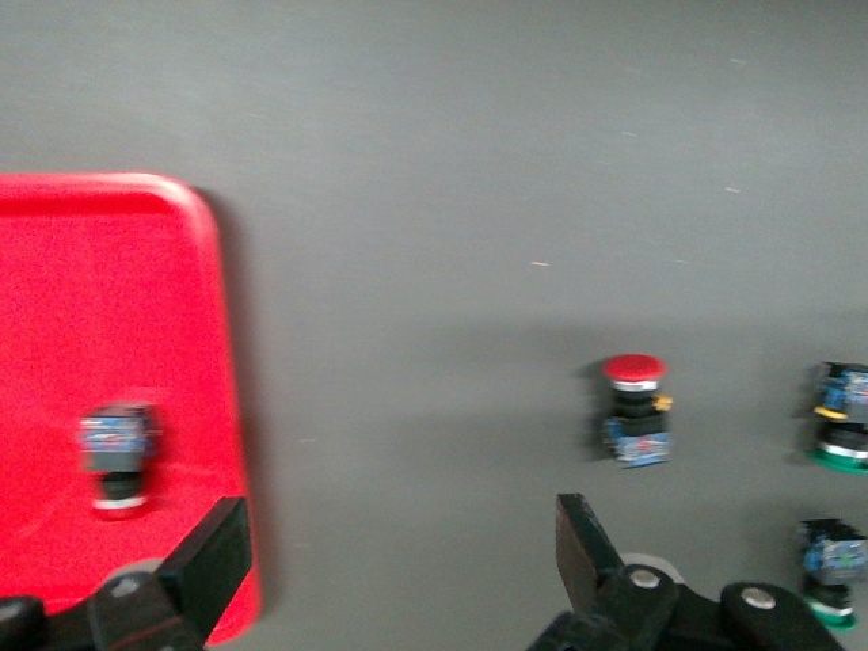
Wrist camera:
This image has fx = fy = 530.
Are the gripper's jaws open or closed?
The gripper's jaws are open, with a wide gap between them.
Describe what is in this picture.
A gripper's black jaws are above a grey surface with a red tray on the left, one push-button switch in the tray, and three more switches with red or green caps on the surface to the right.
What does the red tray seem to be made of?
Plastic
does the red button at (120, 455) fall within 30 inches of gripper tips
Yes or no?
Yes
